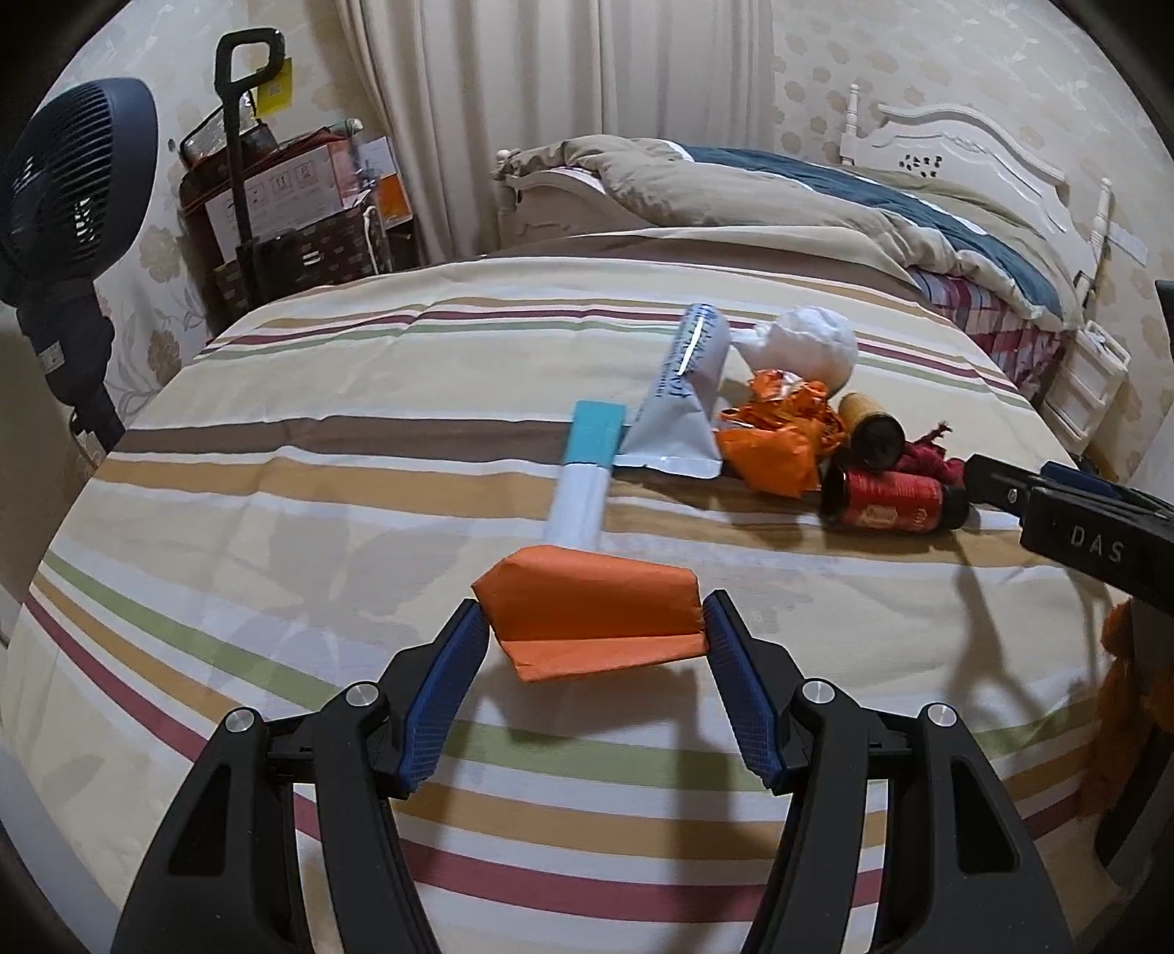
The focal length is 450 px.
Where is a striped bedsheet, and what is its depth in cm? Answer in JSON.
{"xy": [299, 511], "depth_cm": 17.6}
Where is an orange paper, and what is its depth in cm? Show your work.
Pixel: (564, 610)
Edge pixels: (489, 619), (699, 590)
Apparent size = sqrt((699 - 489)**2 + (619 - 590)**2) = 212 px
Real size ~ 5.5 cm
Depth = focal length * real size / apparent size = 450 * 5.5 / 212 = 11.7 cm
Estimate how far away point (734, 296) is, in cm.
31.4
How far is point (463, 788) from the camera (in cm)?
10.4
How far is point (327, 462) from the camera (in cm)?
19.8
